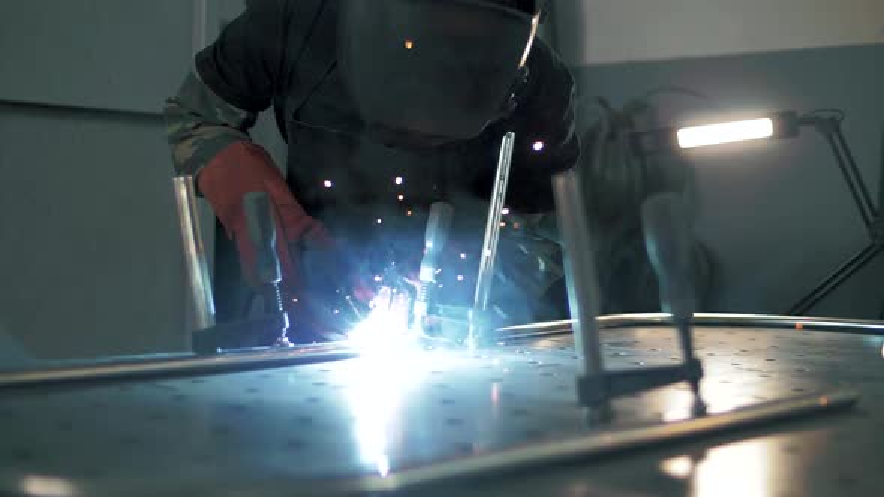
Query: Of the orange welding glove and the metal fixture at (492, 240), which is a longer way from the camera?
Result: orange welding glove
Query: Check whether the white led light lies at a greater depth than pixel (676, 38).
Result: no
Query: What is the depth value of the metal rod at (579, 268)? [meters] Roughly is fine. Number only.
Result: 1.2
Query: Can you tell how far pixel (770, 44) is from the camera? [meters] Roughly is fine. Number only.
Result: 3.3
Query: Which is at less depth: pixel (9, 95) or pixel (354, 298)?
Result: pixel (354, 298)
